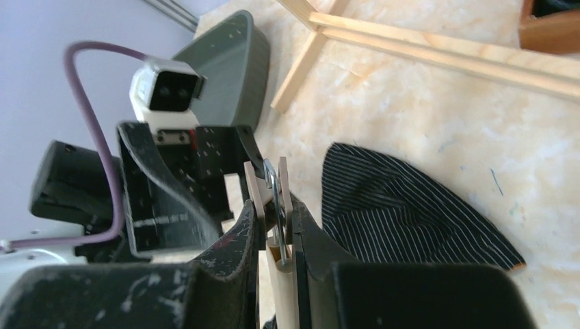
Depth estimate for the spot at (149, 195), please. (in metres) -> 0.218 metres
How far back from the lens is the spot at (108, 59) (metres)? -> 0.710 metres
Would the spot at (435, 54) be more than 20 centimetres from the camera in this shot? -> yes
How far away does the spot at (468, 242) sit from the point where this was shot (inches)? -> 9.4 inches
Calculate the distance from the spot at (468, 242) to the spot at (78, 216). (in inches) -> 13.8 inches
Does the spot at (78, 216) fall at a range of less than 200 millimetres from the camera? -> no
